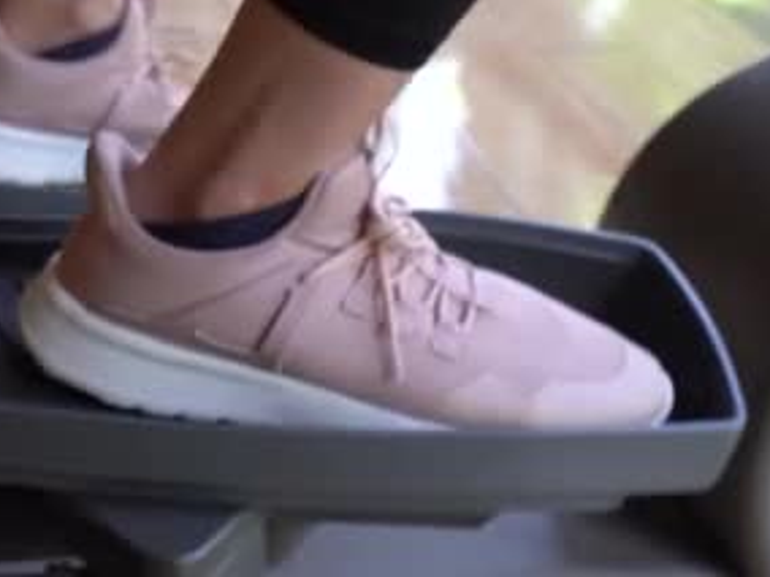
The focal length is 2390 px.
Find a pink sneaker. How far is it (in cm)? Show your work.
Location: (321, 323)
Endpoints: (33, 285), (662, 372)
Apparent span = √((662 - 33)² + (372 - 285)²) = 635 px
Actual span ≈ 25.5 cm
Distance = focal length · actual span / apparent span = 2390 · 25.5 / 635 = 96.0 cm
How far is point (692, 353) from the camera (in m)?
1.020
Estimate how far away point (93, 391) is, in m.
0.971
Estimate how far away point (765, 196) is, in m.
1.060
